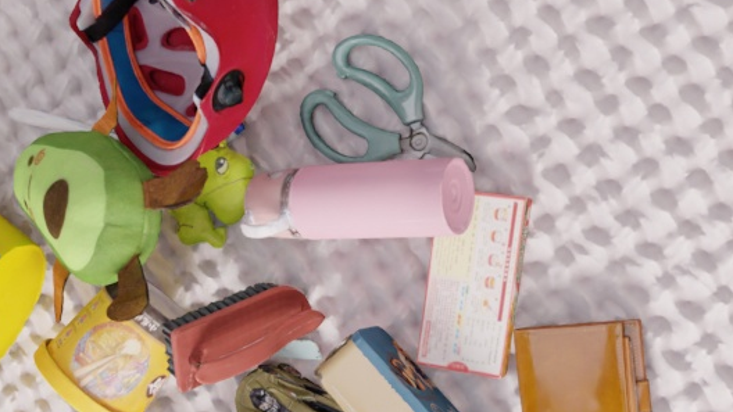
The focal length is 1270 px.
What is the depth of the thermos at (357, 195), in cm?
109.1
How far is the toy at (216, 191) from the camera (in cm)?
118.0
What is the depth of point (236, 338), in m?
1.09
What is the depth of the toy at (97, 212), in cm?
112.6
